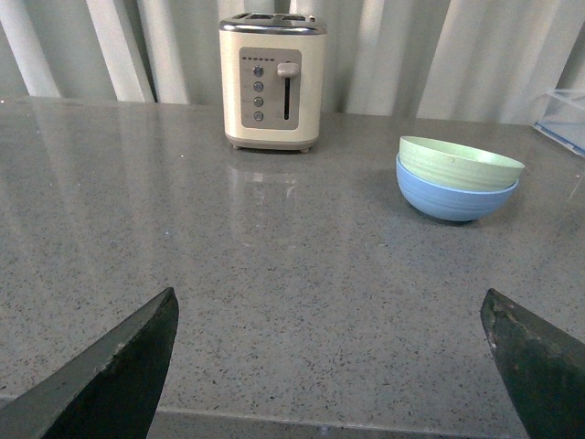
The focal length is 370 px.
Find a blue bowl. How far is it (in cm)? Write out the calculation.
Pixel: (440, 201)
Edges: (397, 182), (502, 204)
Span in pixels = √((502 − 397)² + (204 − 182)²) = 107 px
Actual span ≈ 11.0 cm
Depth = focal length × actual span / span in pixels = 370 × 11.0 / 107 = 38.0 cm
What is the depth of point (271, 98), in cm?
50.9
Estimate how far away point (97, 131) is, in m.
0.643
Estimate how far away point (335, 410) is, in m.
0.224
